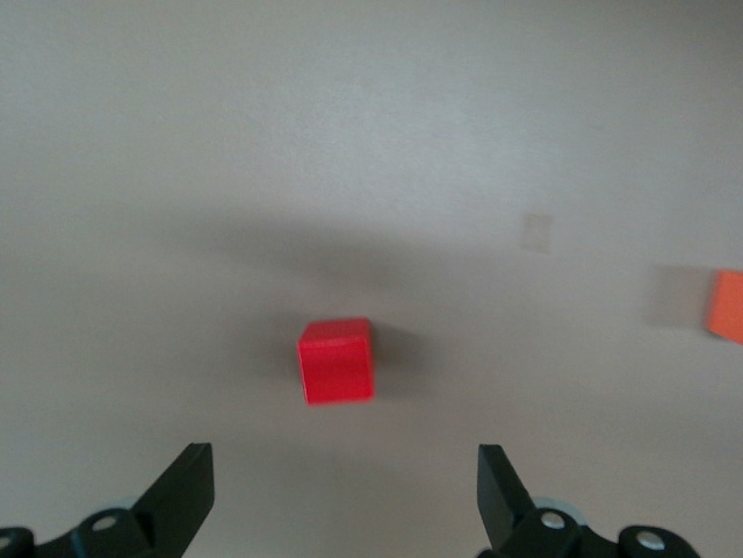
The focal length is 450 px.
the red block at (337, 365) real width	1.9in.
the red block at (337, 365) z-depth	12.1in.
